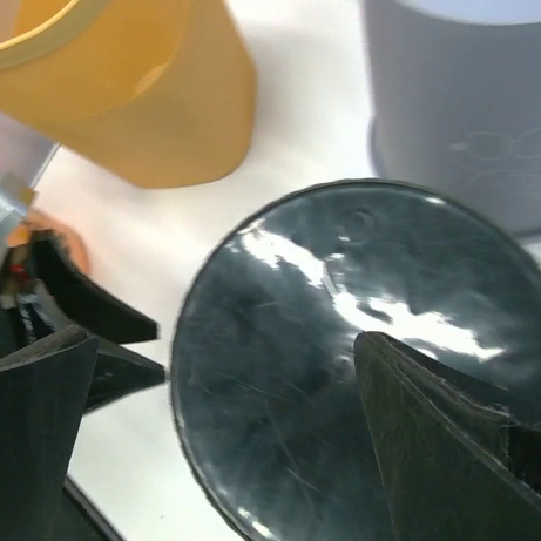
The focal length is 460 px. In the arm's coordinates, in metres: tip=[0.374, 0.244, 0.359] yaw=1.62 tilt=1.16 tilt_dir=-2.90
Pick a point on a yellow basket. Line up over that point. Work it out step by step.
Yellow basket: at (141, 85)
Spot straight below the gripper: (293, 355)
Error right in the image ≈ -0.149 m
Error up in the image ≈ 0.242 m
Image right, in the arm's axes = (cos(yaw), sin(yaw)) = (cos(1.62), sin(1.62)) = (-0.049, 0.999)
Image up, in the arm's axes = (-sin(yaw), cos(yaw)) = (-0.999, -0.049)
Move = error right × image right + error up × image up = -0.149 × (-0.049, 0.999) + 0.242 × (-0.999, -0.049) = (-0.234, -0.161) m
Goal = tip + move = (0.374, 0.244) + (-0.234, -0.161) = (0.140, 0.083) m
Distance to move = √((-0.234)² + (-0.161)²) = 0.284 m
Lined up before the move (within 0.02 m)? 0.284 ≥ 0.02, so no
